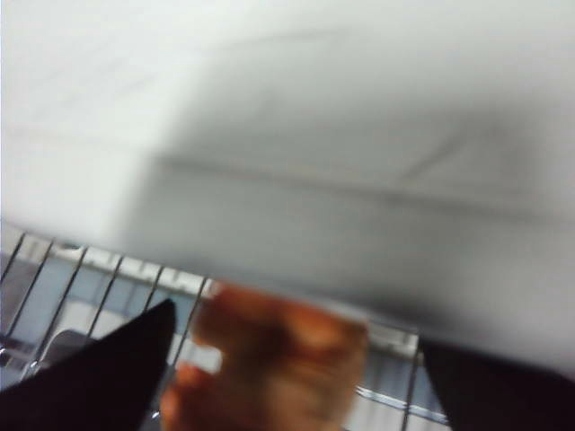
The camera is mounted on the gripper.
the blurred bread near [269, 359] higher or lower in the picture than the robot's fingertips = lower
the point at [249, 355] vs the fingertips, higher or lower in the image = lower
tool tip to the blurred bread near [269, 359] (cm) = 2.3
